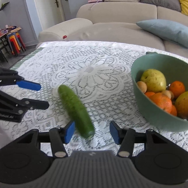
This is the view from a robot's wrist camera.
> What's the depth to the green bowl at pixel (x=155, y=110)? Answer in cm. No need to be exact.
13 cm
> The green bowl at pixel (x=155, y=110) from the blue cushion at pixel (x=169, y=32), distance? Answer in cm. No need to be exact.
64 cm
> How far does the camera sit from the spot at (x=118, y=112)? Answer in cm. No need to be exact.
22 cm
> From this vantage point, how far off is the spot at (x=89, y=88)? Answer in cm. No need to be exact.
29 cm
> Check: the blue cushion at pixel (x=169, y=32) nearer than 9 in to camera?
no
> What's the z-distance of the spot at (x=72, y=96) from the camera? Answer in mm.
223 mm
